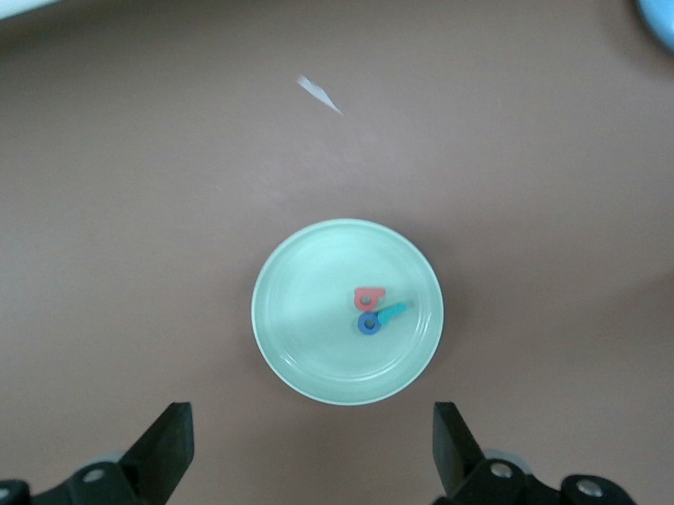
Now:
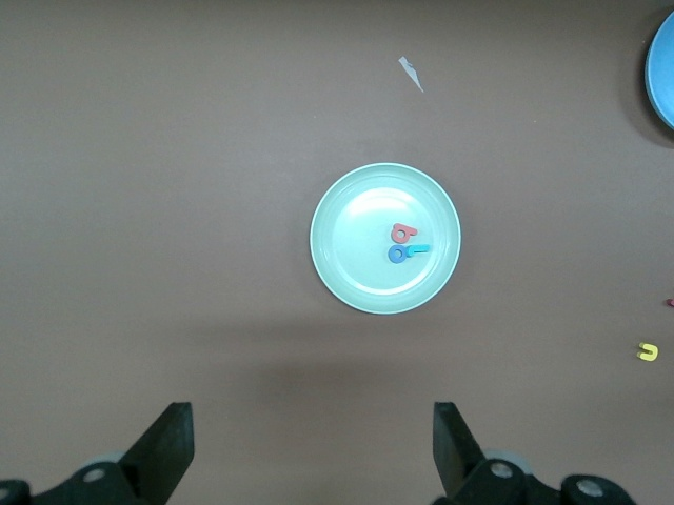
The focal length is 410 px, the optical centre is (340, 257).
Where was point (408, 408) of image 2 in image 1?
[436, 491]
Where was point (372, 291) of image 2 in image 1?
[352, 375]
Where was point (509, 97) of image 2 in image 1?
[455, 83]
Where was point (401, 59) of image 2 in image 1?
[301, 80]
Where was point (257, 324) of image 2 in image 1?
[233, 444]
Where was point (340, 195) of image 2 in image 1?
[277, 276]
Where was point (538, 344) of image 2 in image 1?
[578, 378]
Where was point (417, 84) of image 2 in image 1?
[331, 106]
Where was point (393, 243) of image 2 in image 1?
[360, 312]
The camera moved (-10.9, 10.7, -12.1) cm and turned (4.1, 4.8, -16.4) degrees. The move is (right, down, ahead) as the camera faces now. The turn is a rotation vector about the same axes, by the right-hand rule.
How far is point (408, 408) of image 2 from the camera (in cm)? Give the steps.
Match in image 1: (436, 491)
Lens distortion: small
Corrected for the turn = (436, 491) rotated by (-4.1, -4.8, 16.4) degrees = (328, 543)
Disparity in y = 543 - 408 = 135 px
Pixels from centre = 543 - 257 = 286 px
Depth = (focal length * move down - pixels from centre * move ahead) / disparity = (410 * 10.7 - 286 * (-12.1)) / 135 = (4387 - (-3460.6)) / 135 = 7847.6 / 135 = 58.1 cm
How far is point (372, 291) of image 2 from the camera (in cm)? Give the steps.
Match in image 1: (352, 375)
Lens distortion: small
Corrected for the turn = (352, 375) rotated by (-4.1, -4.8, 16.4) degrees = (279, 401)
Disparity in y = 401 - 291 = 110 px
Pixels from centre = 401 - 257 = 144 px
Depth = (focal length * move down - pixels from centre * move ahead) / disparity = (410 * 10.7 - 144 * (-12.1)) / 110 = (4387 - (-1742.4)) / 110 = 6129.4 / 110 = 55.7 cm
